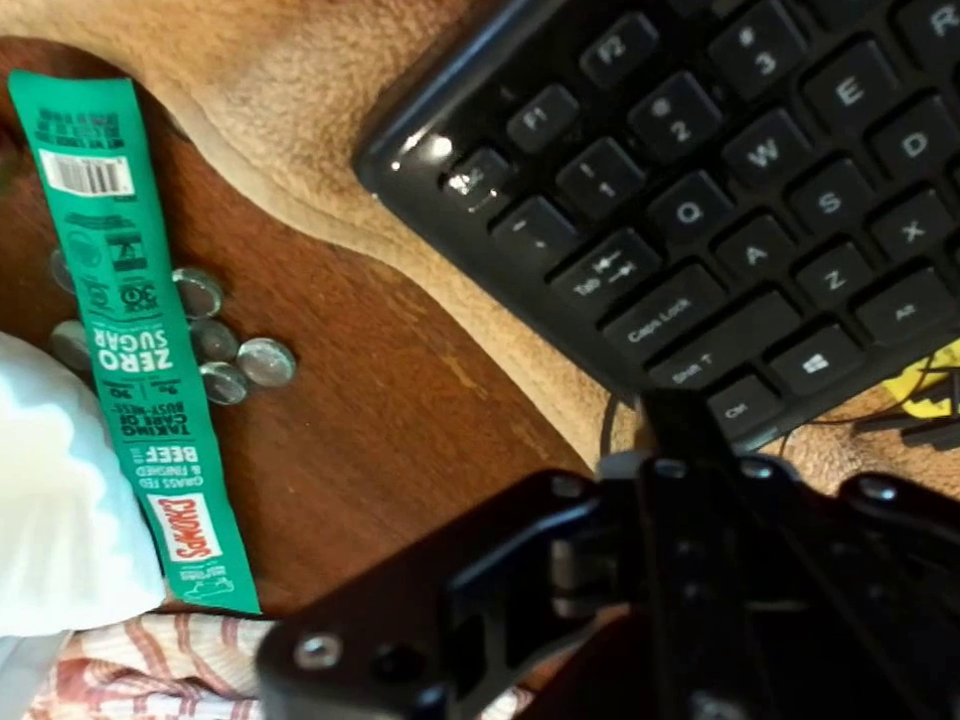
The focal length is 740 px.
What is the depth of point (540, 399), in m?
0.26
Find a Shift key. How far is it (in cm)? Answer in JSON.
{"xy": [724, 338], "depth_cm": 18.2}
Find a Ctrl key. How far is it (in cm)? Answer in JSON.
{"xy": [739, 405], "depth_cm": 19.7}
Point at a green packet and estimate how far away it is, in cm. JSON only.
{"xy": [135, 348], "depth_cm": 23.2}
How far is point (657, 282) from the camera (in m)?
0.17
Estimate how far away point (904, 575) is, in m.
0.09
